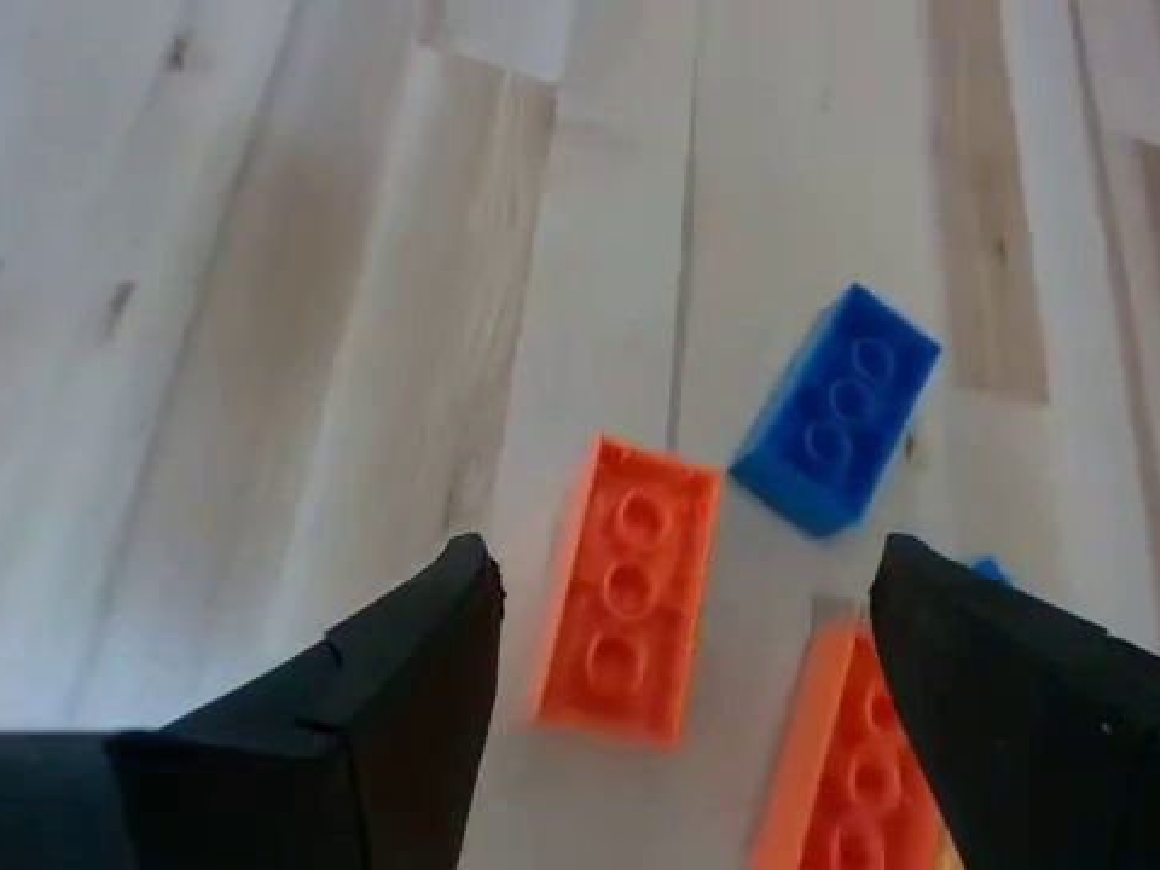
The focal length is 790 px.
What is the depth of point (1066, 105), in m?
0.318
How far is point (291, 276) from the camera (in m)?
0.197
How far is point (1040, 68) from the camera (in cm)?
32.1
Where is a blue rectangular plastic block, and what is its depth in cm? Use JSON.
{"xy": [839, 404], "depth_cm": 21.2}
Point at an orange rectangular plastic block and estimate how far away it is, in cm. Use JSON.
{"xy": [624, 583], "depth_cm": 17.5}
